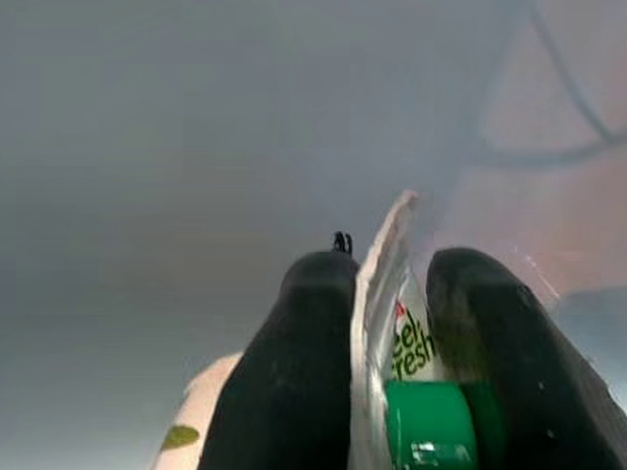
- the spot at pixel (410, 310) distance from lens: 92 millimeters
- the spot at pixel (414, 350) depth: 88 millimeters
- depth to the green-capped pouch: 67 millimeters
